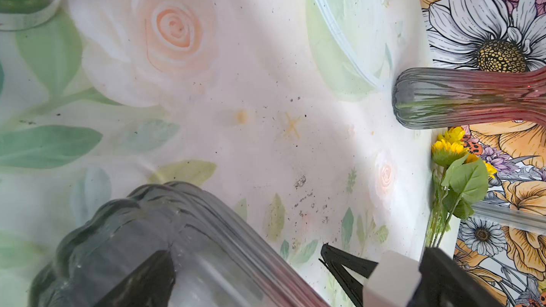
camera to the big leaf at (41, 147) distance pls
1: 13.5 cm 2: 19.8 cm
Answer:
1
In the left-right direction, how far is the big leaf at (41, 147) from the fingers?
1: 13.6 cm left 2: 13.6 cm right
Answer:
1
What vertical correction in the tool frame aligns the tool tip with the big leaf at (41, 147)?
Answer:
1.5 cm up
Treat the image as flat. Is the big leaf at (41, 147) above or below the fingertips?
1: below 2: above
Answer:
2
